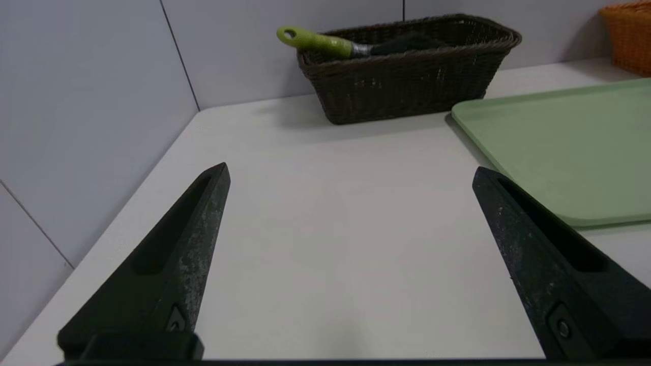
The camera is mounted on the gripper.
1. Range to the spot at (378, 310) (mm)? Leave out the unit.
230
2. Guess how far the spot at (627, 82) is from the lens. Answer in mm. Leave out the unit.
468
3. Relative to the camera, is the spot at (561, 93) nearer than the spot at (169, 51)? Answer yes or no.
yes
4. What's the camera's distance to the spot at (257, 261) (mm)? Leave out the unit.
286
